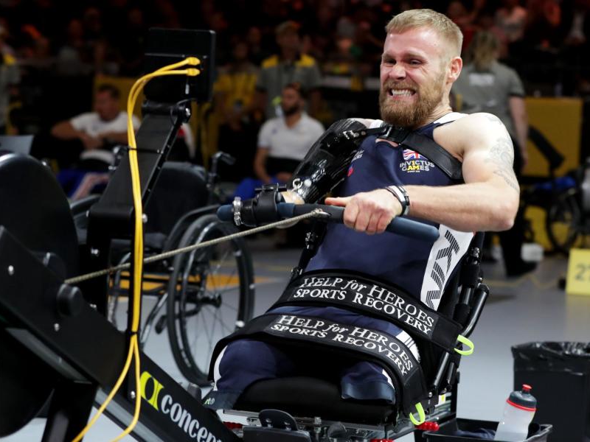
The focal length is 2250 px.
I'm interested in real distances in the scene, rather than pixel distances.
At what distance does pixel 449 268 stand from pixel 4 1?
25.6 m

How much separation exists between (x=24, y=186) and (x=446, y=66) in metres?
1.91

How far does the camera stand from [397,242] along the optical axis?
559 cm

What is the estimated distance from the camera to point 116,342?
14.4 ft

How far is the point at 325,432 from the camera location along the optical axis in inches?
202

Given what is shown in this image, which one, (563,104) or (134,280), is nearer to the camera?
(134,280)

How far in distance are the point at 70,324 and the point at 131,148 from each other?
749mm

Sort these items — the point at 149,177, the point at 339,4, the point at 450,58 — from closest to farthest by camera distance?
the point at 149,177 < the point at 450,58 < the point at 339,4

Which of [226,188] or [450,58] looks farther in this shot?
[226,188]

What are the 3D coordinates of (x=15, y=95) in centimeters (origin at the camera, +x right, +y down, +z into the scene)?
(-266, -120, 2142)

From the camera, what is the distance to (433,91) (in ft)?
19.0

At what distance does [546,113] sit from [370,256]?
13980mm

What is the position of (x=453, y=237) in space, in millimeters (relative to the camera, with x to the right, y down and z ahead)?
(397, 42, 5639)

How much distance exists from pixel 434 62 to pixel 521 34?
720 inches

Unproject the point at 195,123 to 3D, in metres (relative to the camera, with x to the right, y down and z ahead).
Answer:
(-0.90, -0.88, 20.36)

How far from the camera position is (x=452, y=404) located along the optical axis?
21.4ft

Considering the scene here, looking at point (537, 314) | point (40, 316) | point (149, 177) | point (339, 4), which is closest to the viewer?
point (40, 316)

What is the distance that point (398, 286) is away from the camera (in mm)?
5538

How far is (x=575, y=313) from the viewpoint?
12.6 metres

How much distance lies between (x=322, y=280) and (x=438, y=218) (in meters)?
0.73

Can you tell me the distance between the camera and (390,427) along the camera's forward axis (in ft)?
16.8

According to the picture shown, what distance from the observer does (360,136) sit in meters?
6.05

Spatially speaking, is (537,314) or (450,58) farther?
(537,314)
